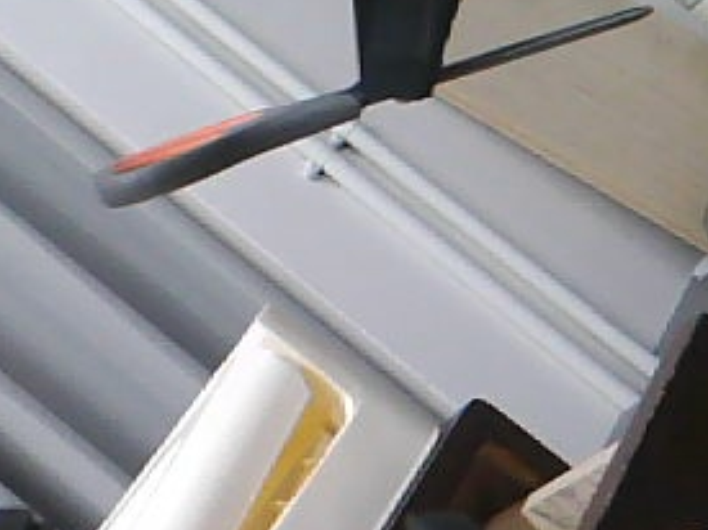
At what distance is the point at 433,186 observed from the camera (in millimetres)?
1229

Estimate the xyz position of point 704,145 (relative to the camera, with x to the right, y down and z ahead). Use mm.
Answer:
(334, -116, 1268)

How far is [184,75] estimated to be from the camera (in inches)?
47.74

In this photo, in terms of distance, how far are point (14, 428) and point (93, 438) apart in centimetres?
8.8

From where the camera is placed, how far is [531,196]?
127.7 centimetres

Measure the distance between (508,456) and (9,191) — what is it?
803 mm

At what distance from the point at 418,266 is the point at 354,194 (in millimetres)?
92

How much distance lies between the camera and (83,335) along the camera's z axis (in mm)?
1065

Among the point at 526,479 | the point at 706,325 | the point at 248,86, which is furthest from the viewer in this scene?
the point at 248,86

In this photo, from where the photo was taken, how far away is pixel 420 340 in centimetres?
119.3

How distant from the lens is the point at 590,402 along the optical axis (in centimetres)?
121.9

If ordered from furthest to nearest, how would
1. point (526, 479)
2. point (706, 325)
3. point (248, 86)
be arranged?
point (248, 86) → point (526, 479) → point (706, 325)

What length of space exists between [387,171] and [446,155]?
75 mm

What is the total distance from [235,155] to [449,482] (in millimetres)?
129

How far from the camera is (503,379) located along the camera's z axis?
3.934 feet

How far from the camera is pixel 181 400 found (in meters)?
1.073

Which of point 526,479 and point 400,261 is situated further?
point 400,261

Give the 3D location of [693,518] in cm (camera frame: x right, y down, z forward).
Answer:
(7.8, 5.8, 30.6)

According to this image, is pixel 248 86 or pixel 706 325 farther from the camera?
pixel 248 86

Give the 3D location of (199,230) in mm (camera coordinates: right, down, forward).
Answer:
(-145, -33, 1183)

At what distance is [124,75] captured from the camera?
1.198 metres

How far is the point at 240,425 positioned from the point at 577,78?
946 millimetres
